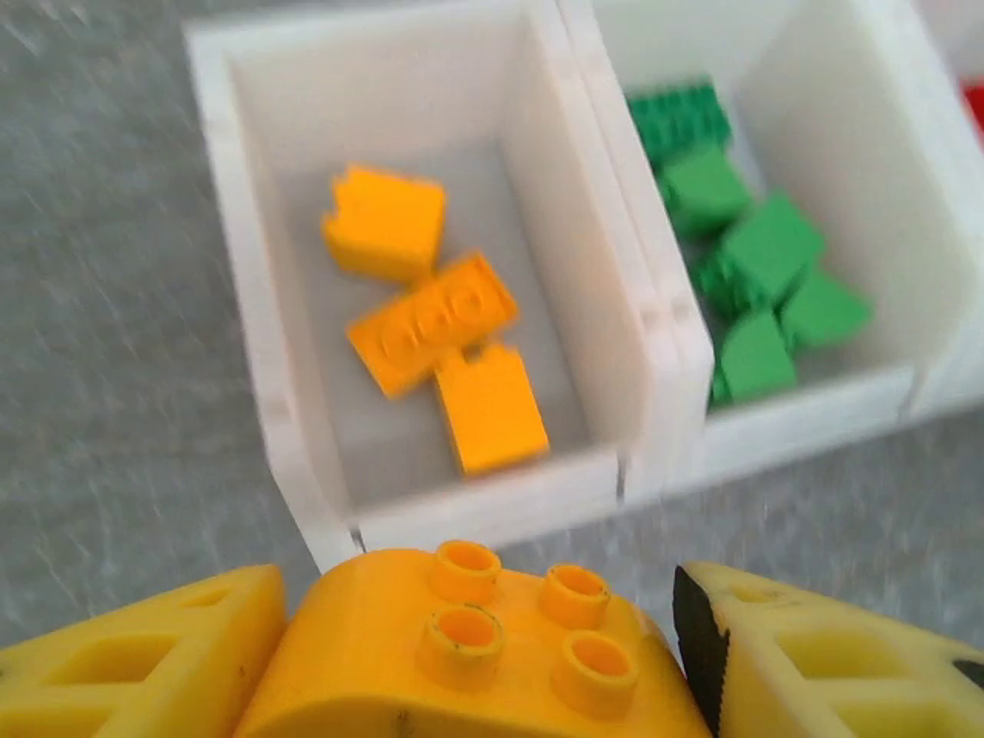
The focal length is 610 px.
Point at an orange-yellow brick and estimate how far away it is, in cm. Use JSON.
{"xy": [458, 306], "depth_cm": 24.3}
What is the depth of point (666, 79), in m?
0.26
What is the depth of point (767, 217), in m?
0.24
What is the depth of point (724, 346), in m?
0.23
